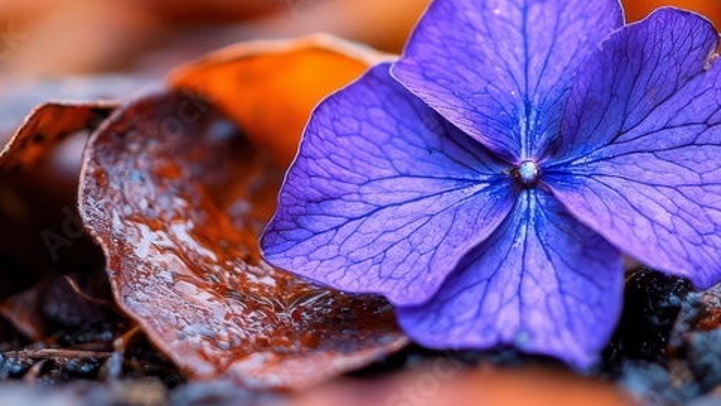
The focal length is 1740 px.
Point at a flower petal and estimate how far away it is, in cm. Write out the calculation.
Location: (672, 146)
Edge pixels: (657, 11), (687, 277)
Span in pixels = √((687 - 657)² + (277 - 11)²) = 268 px
Real span ≈ 1.4 cm
Distance from the camera = focal length × real span / span in pixels = 1740 × 1.4 / 268 = 9.1 cm
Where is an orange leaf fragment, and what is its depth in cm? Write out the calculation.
Location: (211, 252)
Edge pixels: (103, 126), (325, 378)
Span in pixels = √((325 - 103)² + (378 - 126)²) = 336 px
Real span ≈ 1.8 cm
Distance from the camera = focal length × real span / span in pixels = 1740 × 1.8 / 336 = 9.3 cm
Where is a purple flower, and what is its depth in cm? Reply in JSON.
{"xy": [531, 161], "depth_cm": 9.2}
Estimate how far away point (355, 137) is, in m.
0.093
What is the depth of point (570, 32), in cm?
9.4
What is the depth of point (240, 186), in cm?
10.4
